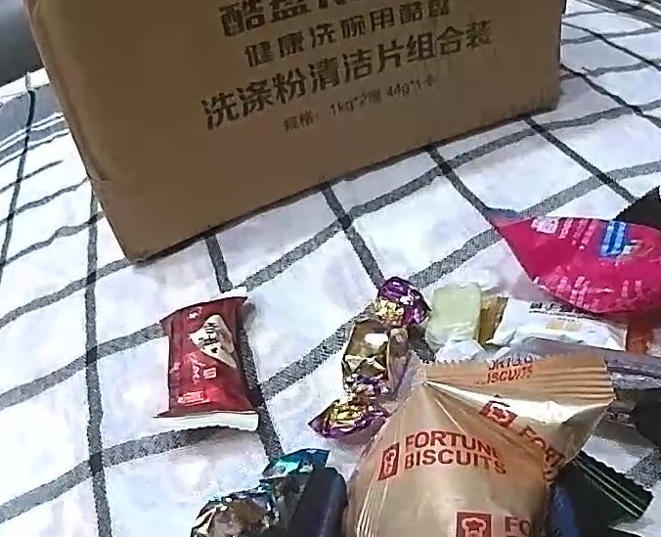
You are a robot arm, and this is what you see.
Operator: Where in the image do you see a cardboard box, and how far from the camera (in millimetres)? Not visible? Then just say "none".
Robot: (296,48), 232 millimetres
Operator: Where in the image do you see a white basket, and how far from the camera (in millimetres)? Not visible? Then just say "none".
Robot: none
